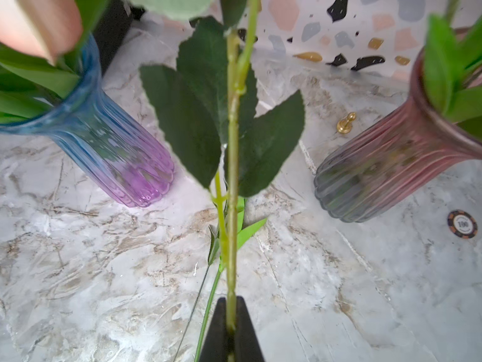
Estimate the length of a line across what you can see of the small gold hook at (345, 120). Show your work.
Physical size ≈ 3.6 cm
Opposite edges: (341, 133), (349, 112)
Size in the image = √((349 − 341)² + (133 − 112)²) = 22 px
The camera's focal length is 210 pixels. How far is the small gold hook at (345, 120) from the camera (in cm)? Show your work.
Depth = focal length × physical size ÷ size in the image = 210 × 3.6 ÷ 22 = 34.4 cm
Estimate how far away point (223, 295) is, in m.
0.30
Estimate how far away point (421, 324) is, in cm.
28.6
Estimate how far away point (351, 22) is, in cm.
36.7
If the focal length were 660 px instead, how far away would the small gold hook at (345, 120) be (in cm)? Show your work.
Depth = focal length × physical size ÷ size in the image = 660 × 3.6 ÷ 22 = 108.0 cm
